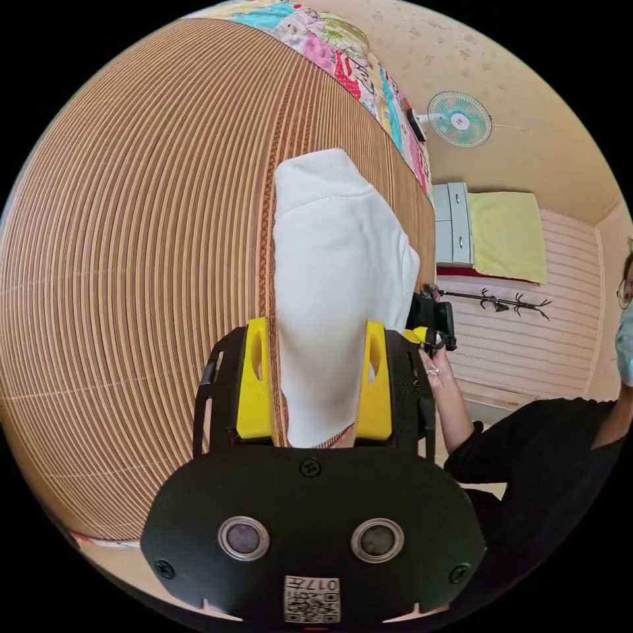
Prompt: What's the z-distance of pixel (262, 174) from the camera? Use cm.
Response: 16.3 centimeters or so.

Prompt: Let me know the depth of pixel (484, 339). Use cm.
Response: About 185.1 centimeters from the camera.

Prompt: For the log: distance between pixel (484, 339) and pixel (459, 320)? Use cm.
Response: roughly 43.9 centimeters

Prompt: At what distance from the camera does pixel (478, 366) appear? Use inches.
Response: Approximately 77.9 inches.

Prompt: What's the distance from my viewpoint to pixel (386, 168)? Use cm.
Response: 39.9 centimeters.

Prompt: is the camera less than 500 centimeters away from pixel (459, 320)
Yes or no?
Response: yes

